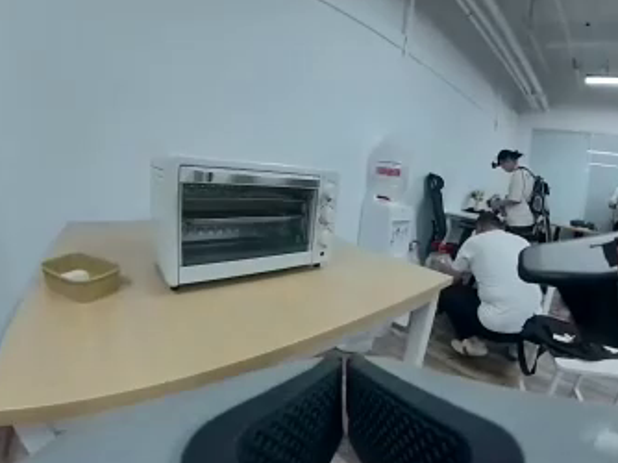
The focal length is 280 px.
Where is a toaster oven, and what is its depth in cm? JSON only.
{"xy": [243, 221], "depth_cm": 61.0}
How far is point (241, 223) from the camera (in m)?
0.608
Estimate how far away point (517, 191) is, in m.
2.681
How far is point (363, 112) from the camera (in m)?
1.943
